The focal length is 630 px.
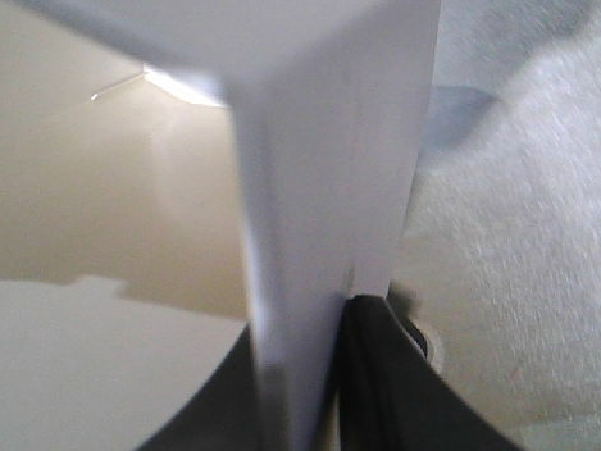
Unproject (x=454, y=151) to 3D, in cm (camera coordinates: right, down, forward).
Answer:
(15.1, -7.2, 61.6)

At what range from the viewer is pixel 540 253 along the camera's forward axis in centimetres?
67.5

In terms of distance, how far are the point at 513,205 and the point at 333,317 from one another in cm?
59.0

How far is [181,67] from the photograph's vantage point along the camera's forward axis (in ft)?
0.234

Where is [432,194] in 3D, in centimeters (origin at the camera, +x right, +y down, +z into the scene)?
(13.5, -3.2, 64.3)

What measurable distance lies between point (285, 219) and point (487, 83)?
23.22 inches

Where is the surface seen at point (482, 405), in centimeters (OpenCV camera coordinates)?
(32.0, 31.5, 113.7)

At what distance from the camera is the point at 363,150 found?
0.455 ft

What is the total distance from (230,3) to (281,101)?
0.082 feet

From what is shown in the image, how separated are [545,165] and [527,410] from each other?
27.3 centimetres

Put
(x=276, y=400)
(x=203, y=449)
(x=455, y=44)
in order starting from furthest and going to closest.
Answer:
(x=455, y=44) > (x=276, y=400) > (x=203, y=449)

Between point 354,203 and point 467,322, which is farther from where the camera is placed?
point 467,322

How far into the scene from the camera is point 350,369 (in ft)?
0.359

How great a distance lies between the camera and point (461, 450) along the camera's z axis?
0.072m

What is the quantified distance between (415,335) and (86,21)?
3.429 feet

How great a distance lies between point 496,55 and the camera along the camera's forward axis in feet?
2.077

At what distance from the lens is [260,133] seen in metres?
0.073

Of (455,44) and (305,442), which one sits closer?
(305,442)

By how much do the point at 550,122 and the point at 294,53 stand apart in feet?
2.001

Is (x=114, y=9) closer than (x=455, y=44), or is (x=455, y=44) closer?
(x=114, y=9)

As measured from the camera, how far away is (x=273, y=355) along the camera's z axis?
9.6cm

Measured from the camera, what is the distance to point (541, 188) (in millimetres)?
652

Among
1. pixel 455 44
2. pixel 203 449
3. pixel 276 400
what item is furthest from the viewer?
pixel 455 44
